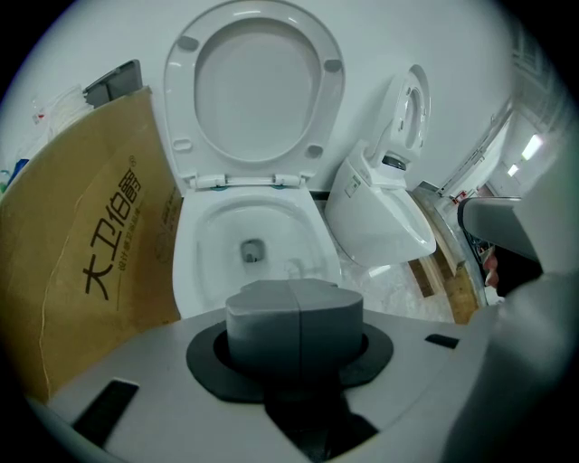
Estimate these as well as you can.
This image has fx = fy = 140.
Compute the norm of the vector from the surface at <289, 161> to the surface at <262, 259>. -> about 13.7 inches
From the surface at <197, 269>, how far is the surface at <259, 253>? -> about 11.1 inches
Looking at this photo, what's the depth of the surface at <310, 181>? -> about 33.2 inches
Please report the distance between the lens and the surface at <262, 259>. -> about 19.7 inches
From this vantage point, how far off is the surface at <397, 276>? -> about 32.4 inches
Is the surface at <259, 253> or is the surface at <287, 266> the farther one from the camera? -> the surface at <259, 253>
